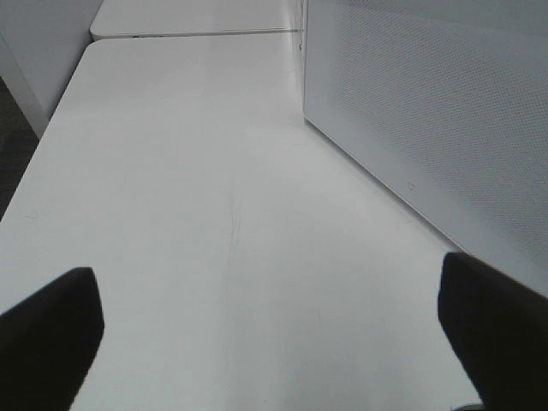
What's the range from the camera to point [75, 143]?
53.9 cm
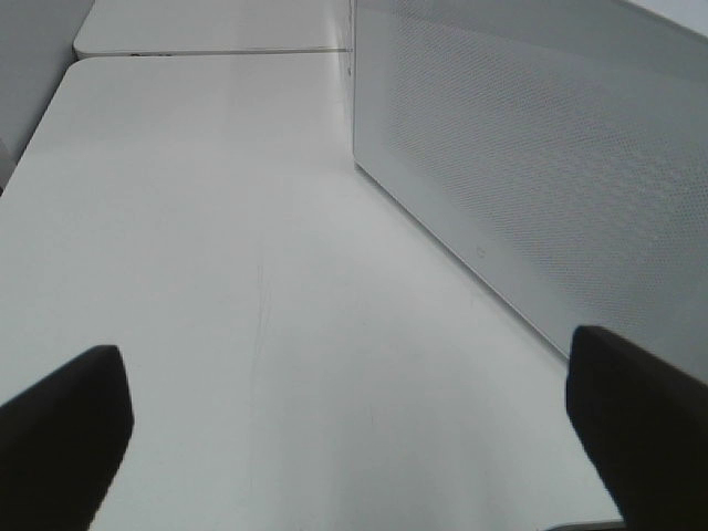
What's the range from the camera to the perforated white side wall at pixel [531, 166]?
33.7 cm
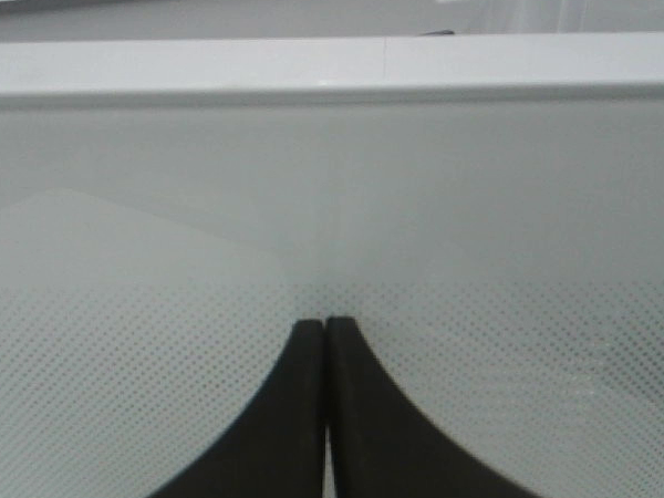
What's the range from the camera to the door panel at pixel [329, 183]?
11.0 cm
